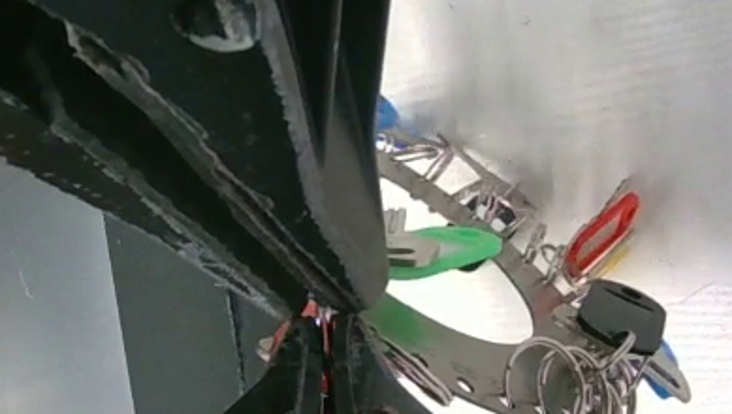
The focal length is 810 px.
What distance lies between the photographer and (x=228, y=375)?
1.310 feet

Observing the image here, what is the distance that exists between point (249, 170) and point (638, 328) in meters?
0.164

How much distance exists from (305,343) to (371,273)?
2.4 cm

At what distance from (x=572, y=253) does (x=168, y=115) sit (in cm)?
25.7

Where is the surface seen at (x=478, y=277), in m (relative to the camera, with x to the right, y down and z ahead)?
(0.048, 0.031, 0.350)

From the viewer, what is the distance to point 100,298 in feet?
1.376

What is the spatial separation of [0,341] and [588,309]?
346 mm

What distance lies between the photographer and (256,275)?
5.08 inches

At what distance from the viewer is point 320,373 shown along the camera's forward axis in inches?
4.39

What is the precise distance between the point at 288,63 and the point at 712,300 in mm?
276

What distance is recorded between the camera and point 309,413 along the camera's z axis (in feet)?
0.319

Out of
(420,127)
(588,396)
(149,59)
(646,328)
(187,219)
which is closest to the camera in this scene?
(149,59)

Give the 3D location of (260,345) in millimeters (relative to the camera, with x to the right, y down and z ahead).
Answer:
(-50, 65, 380)

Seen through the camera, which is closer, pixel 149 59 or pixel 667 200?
pixel 149 59

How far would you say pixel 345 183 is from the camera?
128 millimetres

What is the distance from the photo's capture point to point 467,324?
35.4cm

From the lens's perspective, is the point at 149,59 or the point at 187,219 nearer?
the point at 149,59

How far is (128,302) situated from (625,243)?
0.801 ft

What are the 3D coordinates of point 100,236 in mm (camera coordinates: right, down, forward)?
(-137, 15, 414)

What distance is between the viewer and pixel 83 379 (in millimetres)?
431

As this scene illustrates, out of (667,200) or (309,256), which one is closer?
(309,256)

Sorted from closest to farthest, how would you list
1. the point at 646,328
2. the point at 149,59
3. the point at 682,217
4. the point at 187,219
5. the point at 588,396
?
the point at 149,59, the point at 187,219, the point at 588,396, the point at 646,328, the point at 682,217

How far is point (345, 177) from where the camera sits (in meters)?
0.128
